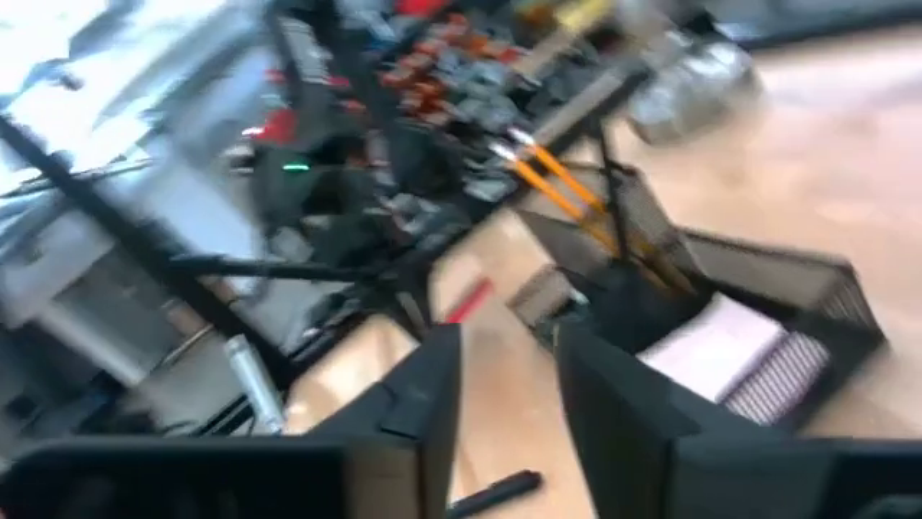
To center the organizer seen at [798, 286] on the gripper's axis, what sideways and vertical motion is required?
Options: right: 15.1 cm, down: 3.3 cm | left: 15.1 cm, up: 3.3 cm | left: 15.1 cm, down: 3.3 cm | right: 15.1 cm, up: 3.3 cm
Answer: right: 15.1 cm, down: 3.3 cm
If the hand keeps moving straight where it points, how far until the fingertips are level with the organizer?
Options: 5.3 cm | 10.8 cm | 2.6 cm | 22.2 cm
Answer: 10.8 cm
